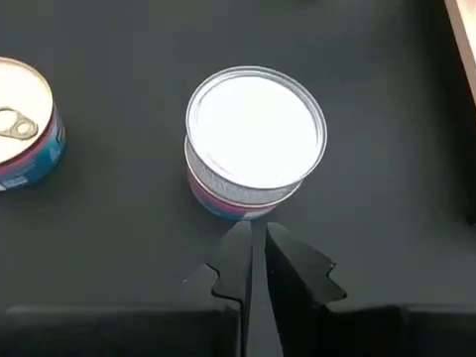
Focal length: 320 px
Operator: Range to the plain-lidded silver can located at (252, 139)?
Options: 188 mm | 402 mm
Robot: 188 mm
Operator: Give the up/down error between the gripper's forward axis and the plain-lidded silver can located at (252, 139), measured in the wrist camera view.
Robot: 12 mm up
